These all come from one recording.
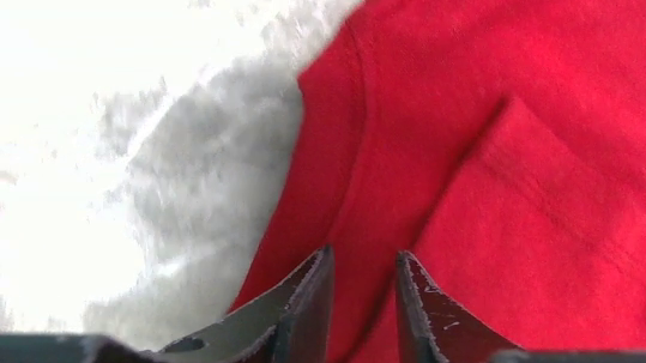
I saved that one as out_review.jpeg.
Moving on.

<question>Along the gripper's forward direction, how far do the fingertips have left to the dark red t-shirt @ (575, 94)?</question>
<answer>6.9 cm</answer>
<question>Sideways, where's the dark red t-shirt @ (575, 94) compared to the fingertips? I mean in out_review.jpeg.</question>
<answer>8.1 cm to the right</answer>
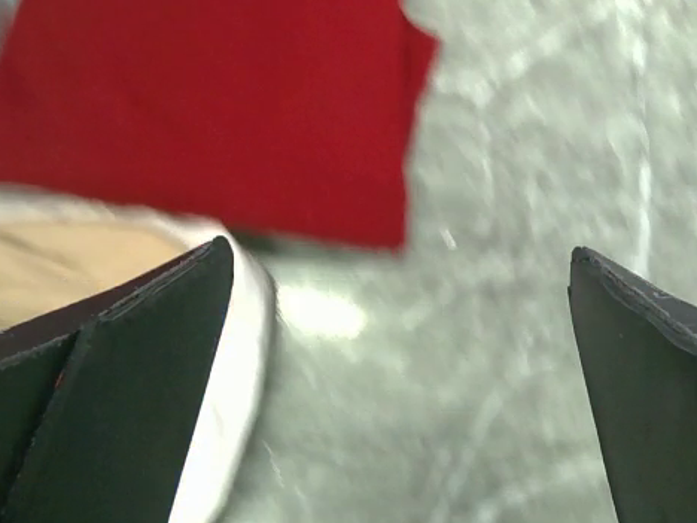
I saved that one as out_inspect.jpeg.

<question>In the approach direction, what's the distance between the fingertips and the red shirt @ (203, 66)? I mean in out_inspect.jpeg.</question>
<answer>20.7 cm</answer>
